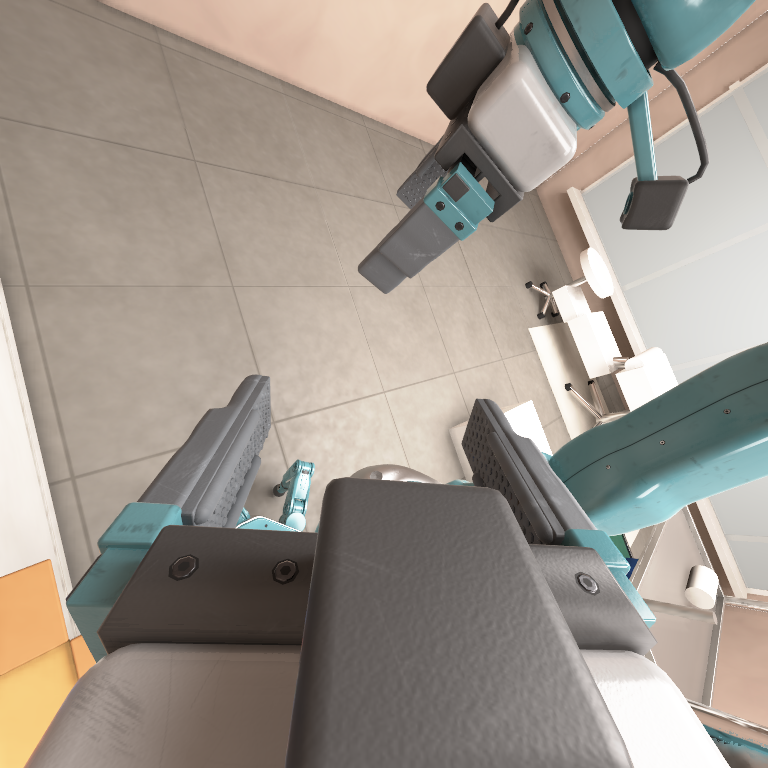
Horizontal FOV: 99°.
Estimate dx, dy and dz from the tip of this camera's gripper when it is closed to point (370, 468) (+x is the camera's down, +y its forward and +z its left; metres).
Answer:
(0.118, 0.354, 0.016)

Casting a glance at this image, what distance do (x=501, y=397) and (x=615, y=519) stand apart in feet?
6.922

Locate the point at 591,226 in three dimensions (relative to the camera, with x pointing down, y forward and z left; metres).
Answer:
(-1.687, 3.516, -2.223)

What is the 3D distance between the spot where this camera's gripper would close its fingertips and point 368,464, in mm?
1424

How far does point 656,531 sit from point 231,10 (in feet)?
9.501

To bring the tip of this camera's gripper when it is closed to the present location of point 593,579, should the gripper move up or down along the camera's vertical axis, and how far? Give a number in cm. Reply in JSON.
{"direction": "down", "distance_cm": 2.7}

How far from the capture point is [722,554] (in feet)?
10.342

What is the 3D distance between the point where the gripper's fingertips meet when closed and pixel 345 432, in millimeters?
1377

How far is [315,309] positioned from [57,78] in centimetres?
121.3

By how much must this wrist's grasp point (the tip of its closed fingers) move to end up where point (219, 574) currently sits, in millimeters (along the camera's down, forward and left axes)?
(20, -99, 24)

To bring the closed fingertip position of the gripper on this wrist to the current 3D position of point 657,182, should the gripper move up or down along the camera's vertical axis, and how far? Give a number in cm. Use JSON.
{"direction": "up", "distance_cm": 11.8}

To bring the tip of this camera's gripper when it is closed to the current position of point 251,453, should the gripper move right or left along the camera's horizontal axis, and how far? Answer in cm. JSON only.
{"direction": "left", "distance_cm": 4.6}

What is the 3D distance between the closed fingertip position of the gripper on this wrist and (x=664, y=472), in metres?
0.276

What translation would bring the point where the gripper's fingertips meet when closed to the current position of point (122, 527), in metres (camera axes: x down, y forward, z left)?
(0.018, -0.086, 0.052)

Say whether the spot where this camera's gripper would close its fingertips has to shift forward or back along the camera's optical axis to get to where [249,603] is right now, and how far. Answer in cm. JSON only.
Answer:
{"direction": "back", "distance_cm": 10.2}

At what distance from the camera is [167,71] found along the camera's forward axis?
1.475m

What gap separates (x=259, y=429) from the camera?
0.447 ft

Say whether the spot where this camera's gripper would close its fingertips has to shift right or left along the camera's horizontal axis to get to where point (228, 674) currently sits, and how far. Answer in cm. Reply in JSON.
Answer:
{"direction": "left", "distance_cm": 1.7}

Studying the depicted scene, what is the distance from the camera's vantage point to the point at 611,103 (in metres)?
0.154

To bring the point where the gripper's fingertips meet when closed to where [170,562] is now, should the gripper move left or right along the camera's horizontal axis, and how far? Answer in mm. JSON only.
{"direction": "left", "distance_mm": 33}
